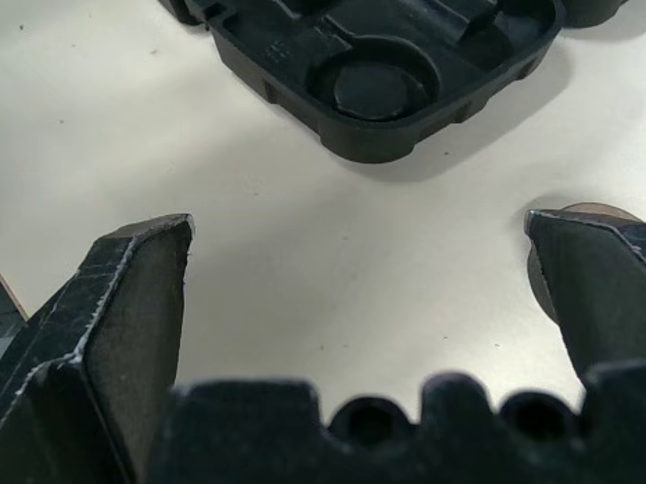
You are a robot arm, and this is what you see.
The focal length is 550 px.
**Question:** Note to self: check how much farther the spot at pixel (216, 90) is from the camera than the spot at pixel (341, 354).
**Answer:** 6.2 cm farther.

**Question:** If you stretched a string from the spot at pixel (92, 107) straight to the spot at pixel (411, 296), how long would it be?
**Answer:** Estimated: 16.3 cm.

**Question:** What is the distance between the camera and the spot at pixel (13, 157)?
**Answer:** Its depth is about 22.7 cm.

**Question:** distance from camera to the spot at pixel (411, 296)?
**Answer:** I'd say 19.9 cm.

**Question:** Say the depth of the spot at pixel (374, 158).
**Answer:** The spot at pixel (374, 158) sits about 22.7 cm away.

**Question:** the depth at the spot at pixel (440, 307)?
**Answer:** It's about 19.7 cm away.

